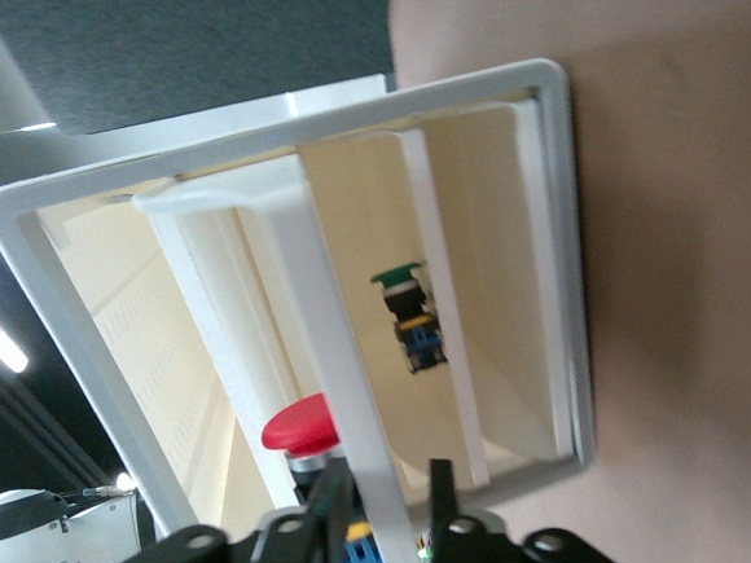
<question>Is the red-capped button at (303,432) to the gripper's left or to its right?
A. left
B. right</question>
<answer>A</answer>
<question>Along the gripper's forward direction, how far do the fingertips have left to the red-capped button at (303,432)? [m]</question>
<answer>0.009 metres</answer>
